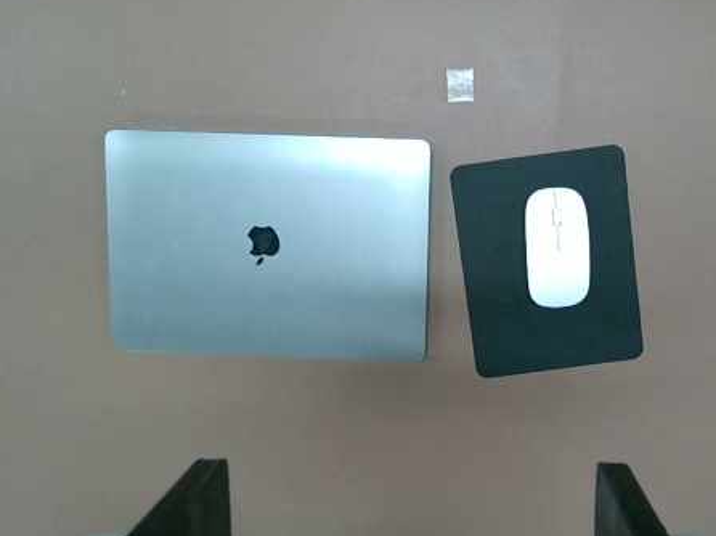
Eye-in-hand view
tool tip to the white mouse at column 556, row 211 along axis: 42.7 cm
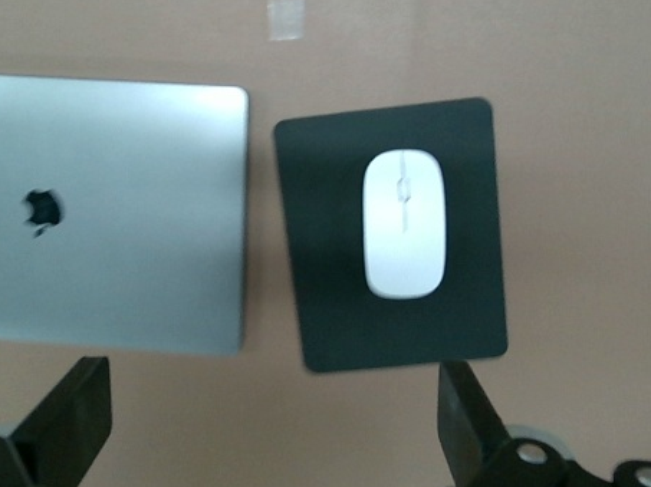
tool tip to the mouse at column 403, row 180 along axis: 25.0 cm
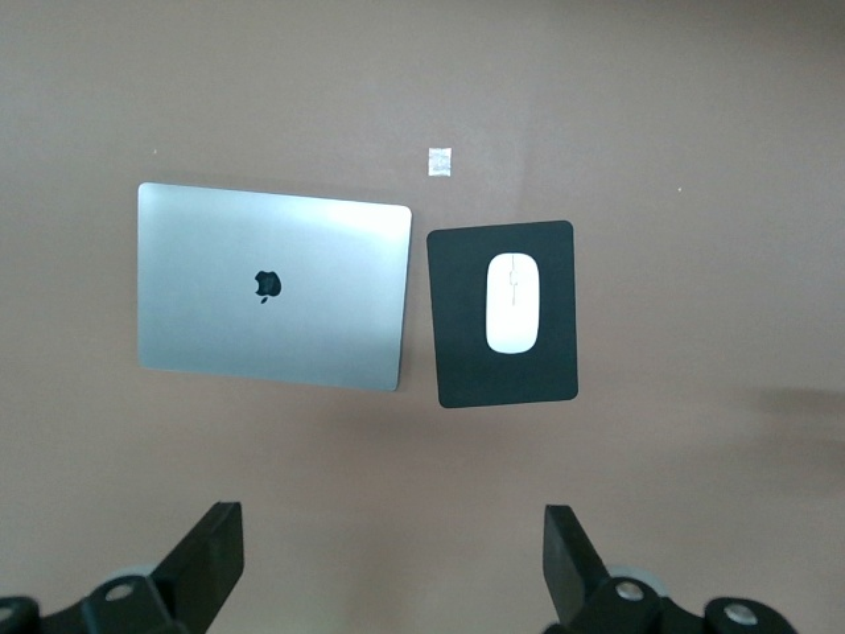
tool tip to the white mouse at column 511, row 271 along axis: 41.9 cm
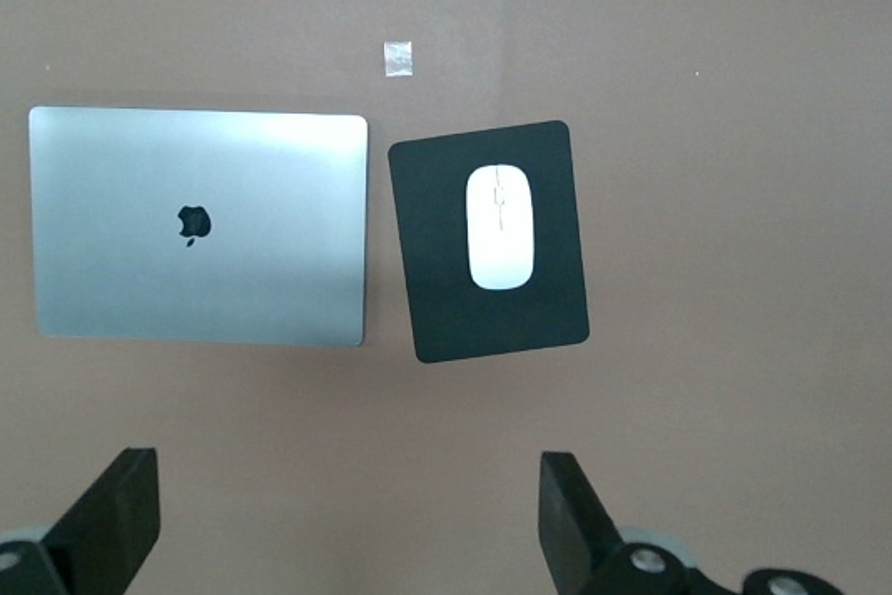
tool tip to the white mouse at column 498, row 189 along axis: 42.7 cm
